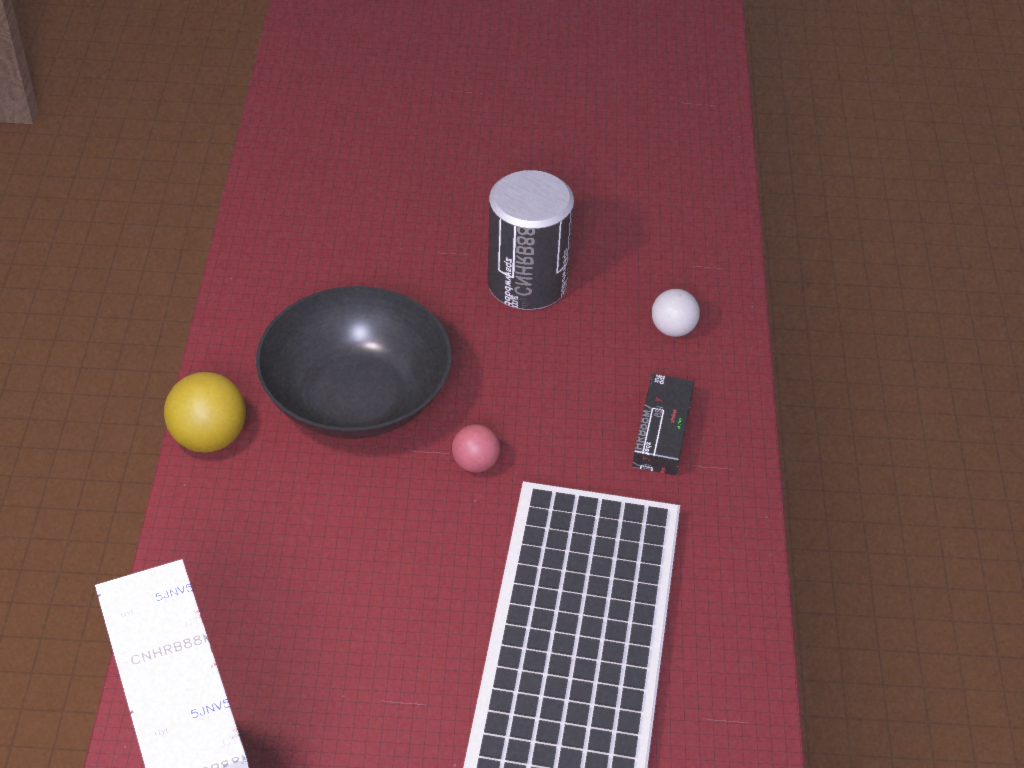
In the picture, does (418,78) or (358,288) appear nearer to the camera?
(358,288)

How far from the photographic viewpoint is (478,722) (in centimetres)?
118.5

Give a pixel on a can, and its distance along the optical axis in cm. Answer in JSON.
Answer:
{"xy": [529, 239], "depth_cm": 140.9}

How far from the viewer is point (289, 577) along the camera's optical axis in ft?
4.201

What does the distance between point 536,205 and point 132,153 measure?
130.2 cm

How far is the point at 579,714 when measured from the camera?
1.188 m

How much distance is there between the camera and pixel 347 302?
1.425m

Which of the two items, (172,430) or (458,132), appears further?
(458,132)

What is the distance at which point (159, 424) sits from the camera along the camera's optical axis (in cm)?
218.1

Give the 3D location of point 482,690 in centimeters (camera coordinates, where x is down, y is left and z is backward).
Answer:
(22.7, 2.2, -120.3)

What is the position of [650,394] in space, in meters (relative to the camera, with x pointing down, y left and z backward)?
(0.009, -0.118, -1.388)

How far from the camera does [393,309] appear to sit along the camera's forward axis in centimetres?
142.2

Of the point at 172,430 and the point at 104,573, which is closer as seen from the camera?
the point at 172,430

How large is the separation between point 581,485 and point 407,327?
0.213 m

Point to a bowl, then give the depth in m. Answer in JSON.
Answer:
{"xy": [353, 361], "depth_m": 1.427}

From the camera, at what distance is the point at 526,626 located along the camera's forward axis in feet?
4.068

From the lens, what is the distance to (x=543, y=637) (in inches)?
48.46

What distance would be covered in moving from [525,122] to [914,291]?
94.4 cm

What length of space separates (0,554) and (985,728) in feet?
4.007
